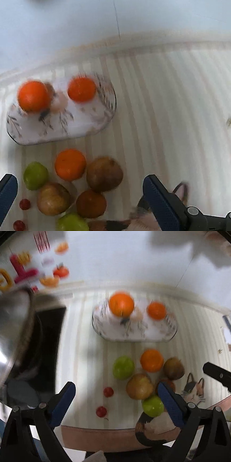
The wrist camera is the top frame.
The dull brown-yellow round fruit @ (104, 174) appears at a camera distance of 268 millimetres.
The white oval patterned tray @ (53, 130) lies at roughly 359 millimetres from the camera.
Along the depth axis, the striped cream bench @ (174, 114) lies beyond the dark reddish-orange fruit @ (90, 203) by 113 millimetres.
